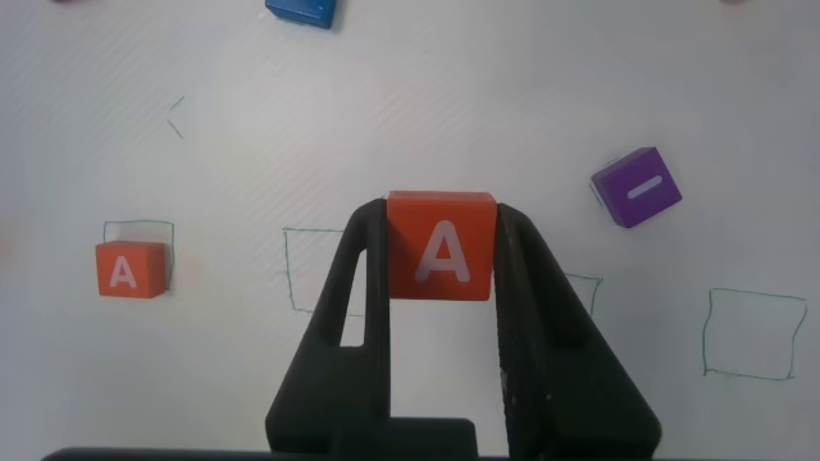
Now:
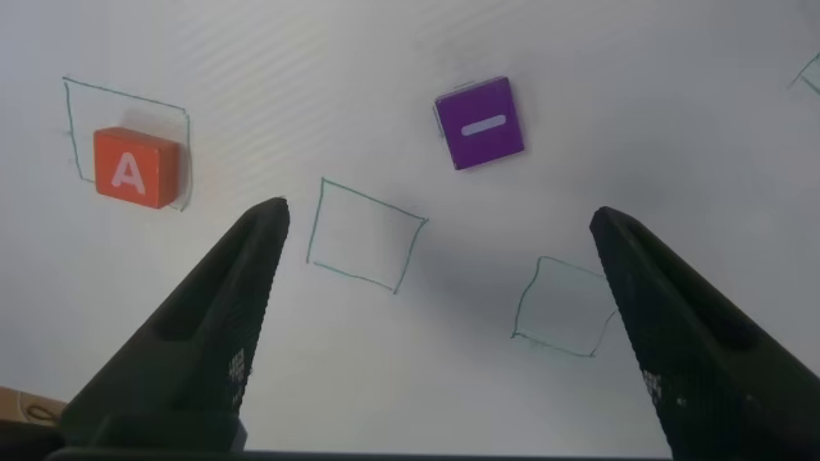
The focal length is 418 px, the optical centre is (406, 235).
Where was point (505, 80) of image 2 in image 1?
[654, 149]
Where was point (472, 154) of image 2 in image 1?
[638, 212]
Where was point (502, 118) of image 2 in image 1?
[659, 178]
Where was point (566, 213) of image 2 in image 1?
[725, 245]
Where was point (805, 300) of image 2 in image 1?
out of view
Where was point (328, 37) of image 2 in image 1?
[496, 150]
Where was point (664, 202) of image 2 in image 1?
[812, 216]
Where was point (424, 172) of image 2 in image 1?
[592, 238]
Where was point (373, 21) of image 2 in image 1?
[530, 130]
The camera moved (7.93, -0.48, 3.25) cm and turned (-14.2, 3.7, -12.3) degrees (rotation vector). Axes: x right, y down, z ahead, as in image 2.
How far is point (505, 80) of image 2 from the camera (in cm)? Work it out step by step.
Same point in image 1: (654, 149)
Lens distortion: small
Without the rotation = (654, 149) rotated by (14.2, -3.7, 12.3) degrees = (658, 95)
Parallax in x = 658 − 505 = 153 px
Pixels from centre = 658 − 406 = 252 px
Depth = (focal length × move right − pixels from centre × move ahead) / parallax = (418 × 7.93 − 252 × 3.25) / 153 = (3314.74 − 819) / 153 = 2495.74 / 153 = 16.3 cm
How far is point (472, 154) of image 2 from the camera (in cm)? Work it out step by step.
Same point in image 1: (638, 212)
Lens distortion: small
Without the rotation = (638, 212) rotated by (14.2, -3.7, 12.3) degrees = (621, 156)
Parallax in x = 621 − 472 = 149 px
Pixels from centre = 621 − 406 = 215 px
Depth = (focal length × move right − pixels from centre × move ahead) / parallax = (418 × 7.93 − 215 × 3.25) / 149 = (3314.74 − 698.75) / 149 = 2615.99 / 149 = 17.6 cm
